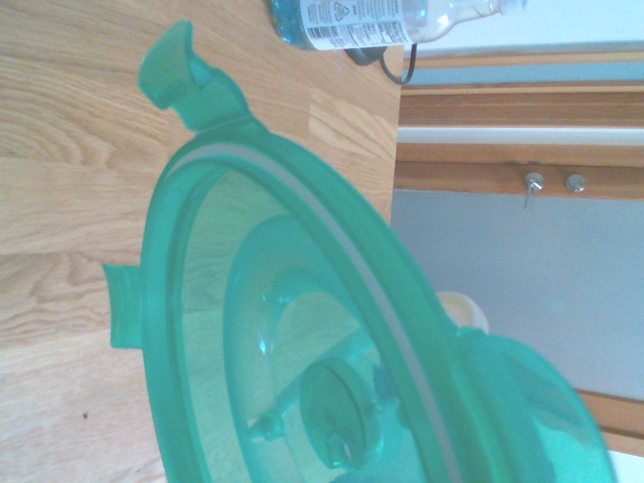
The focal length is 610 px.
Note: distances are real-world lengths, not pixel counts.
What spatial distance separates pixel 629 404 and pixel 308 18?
2058 millimetres

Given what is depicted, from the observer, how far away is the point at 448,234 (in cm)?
245.5

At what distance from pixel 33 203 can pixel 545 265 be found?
2.15 m

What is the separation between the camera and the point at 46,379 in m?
0.36

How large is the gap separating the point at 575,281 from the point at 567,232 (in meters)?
0.18

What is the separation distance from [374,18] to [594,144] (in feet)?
6.10

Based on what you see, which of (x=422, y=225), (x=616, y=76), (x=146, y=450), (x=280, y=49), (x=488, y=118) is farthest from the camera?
(x=422, y=225)

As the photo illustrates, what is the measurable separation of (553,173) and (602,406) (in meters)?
0.84

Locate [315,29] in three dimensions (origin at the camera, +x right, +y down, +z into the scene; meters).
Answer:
(-0.007, -0.179, 0.531)

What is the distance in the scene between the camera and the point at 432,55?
1497 mm

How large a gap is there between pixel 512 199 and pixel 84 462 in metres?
2.14

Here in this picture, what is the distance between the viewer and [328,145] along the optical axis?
0.67m

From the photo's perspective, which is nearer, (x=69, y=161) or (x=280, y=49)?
(x=69, y=161)

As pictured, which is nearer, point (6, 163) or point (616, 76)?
point (6, 163)

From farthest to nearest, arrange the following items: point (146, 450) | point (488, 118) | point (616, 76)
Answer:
point (488, 118), point (616, 76), point (146, 450)

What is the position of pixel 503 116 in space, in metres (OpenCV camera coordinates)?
(0.603, -0.403, 2.055)

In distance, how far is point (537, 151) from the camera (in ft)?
7.35

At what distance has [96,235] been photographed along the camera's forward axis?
388 millimetres

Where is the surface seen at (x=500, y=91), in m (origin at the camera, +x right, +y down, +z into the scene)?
(0.570, -0.469, 1.978)

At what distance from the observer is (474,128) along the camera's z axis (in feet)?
6.98

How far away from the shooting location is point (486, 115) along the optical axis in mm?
2086

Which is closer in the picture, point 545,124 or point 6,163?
point 6,163

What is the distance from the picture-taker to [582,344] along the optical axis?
217.7 centimetres
